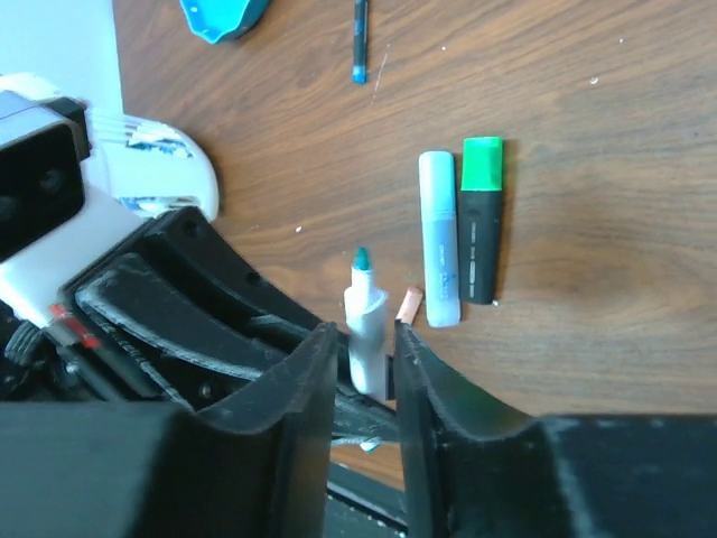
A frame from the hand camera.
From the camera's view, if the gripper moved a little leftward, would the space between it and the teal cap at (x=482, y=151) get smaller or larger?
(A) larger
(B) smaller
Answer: (A) larger
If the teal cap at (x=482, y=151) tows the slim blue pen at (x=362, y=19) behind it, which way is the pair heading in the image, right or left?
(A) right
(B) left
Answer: (A) right
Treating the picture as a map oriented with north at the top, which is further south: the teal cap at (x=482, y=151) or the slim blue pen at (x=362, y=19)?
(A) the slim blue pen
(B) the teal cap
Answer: (B) the teal cap
